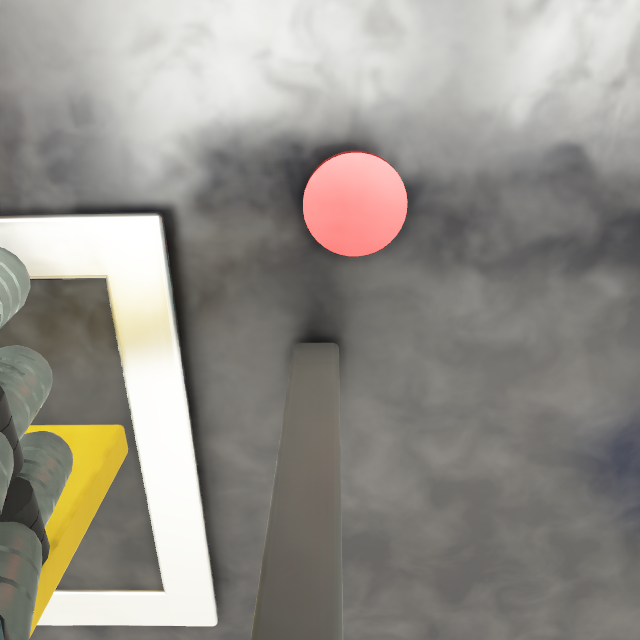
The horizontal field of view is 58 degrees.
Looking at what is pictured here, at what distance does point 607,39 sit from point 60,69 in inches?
11.44

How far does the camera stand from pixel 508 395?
387 mm

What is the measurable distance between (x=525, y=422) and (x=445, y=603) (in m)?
0.183

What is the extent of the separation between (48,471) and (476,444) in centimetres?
29.0

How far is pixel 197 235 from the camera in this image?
346 millimetres

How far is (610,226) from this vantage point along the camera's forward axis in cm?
33.8

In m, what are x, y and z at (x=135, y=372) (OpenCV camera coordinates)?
(-0.118, 0.034, 0.366)

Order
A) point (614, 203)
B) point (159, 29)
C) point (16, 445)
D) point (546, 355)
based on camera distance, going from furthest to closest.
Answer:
point (546, 355) > point (614, 203) > point (159, 29) > point (16, 445)

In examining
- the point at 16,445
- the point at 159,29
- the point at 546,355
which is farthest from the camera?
the point at 546,355

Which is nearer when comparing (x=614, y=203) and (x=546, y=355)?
(x=614, y=203)

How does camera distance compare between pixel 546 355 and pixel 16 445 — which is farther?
pixel 546 355

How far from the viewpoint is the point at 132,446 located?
15.50 inches

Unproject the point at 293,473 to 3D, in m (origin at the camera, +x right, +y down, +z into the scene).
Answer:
(-0.012, 0.068, 0.253)

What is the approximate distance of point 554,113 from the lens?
12.33 inches

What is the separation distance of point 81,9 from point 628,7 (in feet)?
0.923

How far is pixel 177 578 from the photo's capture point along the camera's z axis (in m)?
0.441

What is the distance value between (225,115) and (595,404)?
30.3 centimetres

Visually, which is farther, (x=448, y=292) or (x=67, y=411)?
(x=67, y=411)

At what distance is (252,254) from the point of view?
35.0cm

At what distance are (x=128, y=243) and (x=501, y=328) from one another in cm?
23.5

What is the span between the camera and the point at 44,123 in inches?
12.66

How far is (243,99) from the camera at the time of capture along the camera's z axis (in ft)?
1.030

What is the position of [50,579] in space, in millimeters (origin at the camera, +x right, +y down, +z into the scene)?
(-111, 107, 235)
